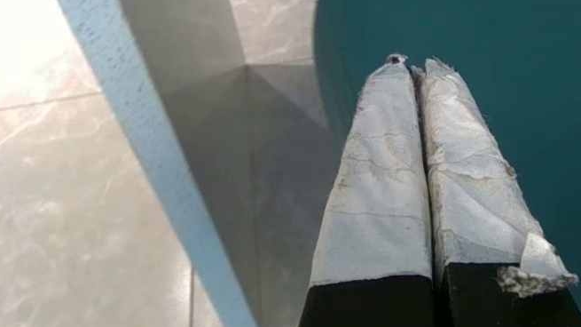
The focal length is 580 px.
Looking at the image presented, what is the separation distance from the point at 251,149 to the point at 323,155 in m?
0.14

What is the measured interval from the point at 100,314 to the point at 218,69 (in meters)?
0.40

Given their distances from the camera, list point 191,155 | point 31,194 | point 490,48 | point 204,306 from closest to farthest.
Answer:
point 490,48 → point 191,155 → point 204,306 → point 31,194

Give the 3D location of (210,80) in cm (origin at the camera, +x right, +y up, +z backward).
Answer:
(-10.0, 10.7, -74.6)

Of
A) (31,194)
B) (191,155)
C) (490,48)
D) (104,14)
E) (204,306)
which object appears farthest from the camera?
(31,194)

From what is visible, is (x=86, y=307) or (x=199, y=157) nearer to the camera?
(x=199, y=157)

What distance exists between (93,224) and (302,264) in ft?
1.20

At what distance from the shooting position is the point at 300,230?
3.087 ft

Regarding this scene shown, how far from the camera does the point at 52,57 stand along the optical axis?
1.34 meters

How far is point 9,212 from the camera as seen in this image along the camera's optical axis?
1.05m

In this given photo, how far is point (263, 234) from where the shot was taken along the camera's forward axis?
945 millimetres

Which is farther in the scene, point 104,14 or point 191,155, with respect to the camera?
point 191,155

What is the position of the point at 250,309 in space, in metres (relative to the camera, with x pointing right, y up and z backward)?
(-0.048, -0.186, -0.768)

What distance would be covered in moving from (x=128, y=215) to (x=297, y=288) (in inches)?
12.86

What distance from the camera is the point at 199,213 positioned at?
605mm

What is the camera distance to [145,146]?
525 millimetres

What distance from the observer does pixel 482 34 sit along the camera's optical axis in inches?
10.73

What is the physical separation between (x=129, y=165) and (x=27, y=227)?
0.19 meters

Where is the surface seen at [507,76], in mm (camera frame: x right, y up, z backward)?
(102, 40, -257)

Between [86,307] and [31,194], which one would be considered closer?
[86,307]

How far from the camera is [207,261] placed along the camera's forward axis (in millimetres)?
669

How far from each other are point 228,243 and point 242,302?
0.346 feet

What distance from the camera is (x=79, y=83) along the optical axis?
1.26 meters
